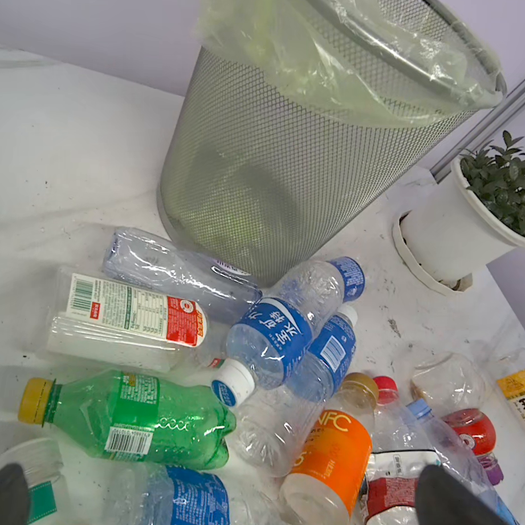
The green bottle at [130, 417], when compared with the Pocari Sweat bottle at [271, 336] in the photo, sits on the left.
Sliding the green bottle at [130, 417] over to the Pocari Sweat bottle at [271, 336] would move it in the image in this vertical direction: up.
